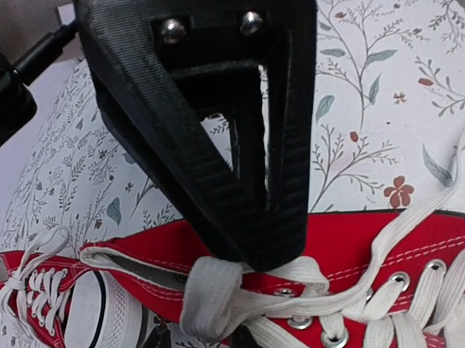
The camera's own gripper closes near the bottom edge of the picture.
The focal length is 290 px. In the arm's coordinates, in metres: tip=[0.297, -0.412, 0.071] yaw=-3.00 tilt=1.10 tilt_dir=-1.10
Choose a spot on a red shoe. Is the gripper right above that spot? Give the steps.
Red shoe: at (62, 304)
Where the gripper would land: (200, 337)
Offset right in the picture ≈ -0.141 m
Offset up in the picture ≈ 0.022 m
Picture right, in the arm's axes = (cos(yaw), sin(yaw)) = (cos(-3.00), sin(-3.00)) = (-0.990, -0.141)
Picture up, in the arm's axes = (-sin(yaw), cos(yaw)) = (0.141, -0.990)
Move = offset right × picture right + offset up × picture up = -0.141 × (-0.990, -0.141) + 0.022 × (0.141, -0.990) = (0.143, -0.002) m
Target = tip + move = (0.297, -0.412) + (0.143, -0.002) = (0.440, -0.414) m
Length of the move = √(0.143² + (-0.002)²) = 0.143 m
Lined up (within 0.02 m)? 0.143 ≥ 0.02, so no
